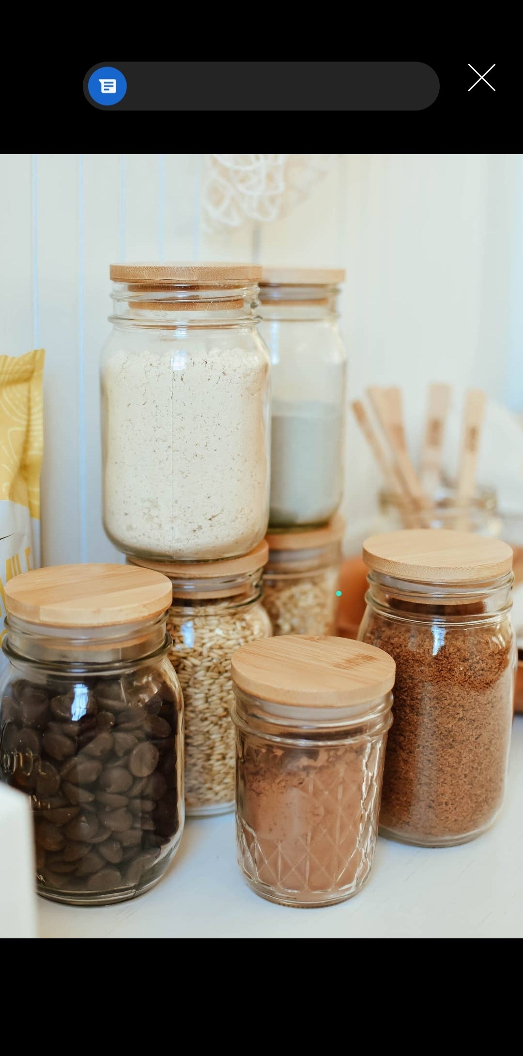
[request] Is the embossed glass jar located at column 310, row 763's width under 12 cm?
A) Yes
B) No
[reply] A) Yes
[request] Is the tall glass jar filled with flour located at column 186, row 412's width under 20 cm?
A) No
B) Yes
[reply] B) Yes
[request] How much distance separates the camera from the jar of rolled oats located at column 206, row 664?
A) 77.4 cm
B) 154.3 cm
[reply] A) 77.4 cm
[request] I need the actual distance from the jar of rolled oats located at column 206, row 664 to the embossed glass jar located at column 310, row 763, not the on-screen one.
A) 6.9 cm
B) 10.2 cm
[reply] B) 10.2 cm
